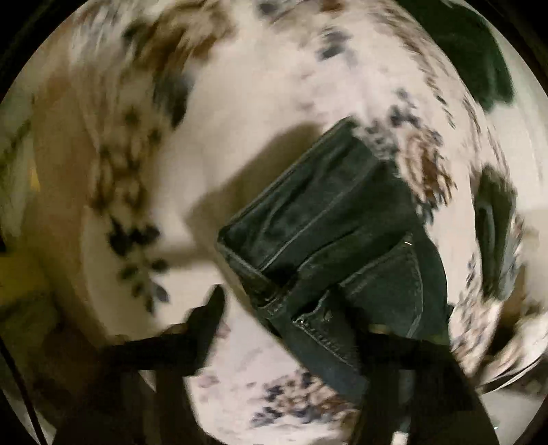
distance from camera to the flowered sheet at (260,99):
17.9 cm
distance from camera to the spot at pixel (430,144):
26.0 cm
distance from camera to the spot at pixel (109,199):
13.9 cm
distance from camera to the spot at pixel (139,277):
15.2 cm
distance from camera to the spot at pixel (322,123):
19.7 cm
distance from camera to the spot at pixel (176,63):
15.2 cm
